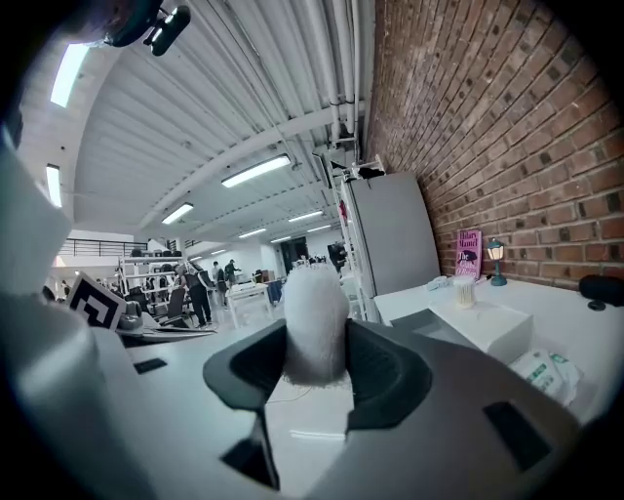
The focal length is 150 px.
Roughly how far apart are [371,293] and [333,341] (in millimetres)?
949

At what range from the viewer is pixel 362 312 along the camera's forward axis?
1440mm

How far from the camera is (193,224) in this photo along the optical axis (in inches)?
137.98

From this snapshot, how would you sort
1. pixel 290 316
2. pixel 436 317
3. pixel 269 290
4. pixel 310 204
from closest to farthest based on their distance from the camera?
pixel 290 316, pixel 436 317, pixel 269 290, pixel 310 204

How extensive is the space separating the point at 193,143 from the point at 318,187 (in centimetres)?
273.3

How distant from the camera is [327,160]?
233.7cm

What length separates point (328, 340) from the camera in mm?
82

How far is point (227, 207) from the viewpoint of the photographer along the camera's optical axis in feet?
11.35

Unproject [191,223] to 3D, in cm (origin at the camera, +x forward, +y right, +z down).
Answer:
(346.8, -355.3, -72.3)

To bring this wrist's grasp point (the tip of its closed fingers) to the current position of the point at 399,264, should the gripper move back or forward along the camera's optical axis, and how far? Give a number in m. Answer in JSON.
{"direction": "forward", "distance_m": 0.790}

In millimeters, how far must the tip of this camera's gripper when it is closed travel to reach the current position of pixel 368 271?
906

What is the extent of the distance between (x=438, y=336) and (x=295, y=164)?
2467 millimetres

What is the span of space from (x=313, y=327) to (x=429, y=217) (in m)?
1.25

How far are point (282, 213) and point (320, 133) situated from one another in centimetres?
233.9

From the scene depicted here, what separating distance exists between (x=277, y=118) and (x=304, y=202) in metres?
2.38

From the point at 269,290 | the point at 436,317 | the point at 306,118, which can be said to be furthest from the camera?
the point at 269,290

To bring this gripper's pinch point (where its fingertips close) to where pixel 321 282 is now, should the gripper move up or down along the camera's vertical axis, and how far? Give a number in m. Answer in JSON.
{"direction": "up", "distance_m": 0.031}

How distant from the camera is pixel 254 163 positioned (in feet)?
7.61

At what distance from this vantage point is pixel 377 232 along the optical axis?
929mm

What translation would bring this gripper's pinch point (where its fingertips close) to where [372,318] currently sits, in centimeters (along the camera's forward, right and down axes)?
(81.3, 39.9, 43.0)

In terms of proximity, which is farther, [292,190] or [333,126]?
[292,190]

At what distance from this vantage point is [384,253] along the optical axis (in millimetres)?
917

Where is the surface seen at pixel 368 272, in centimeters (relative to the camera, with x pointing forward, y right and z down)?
(93.5, 34.5, 16.2)

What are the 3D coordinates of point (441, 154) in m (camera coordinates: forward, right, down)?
(0.618, 0.732, -0.546)

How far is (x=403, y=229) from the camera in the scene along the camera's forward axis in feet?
2.95

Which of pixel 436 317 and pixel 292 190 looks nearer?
pixel 436 317

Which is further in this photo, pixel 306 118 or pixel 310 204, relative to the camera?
pixel 310 204
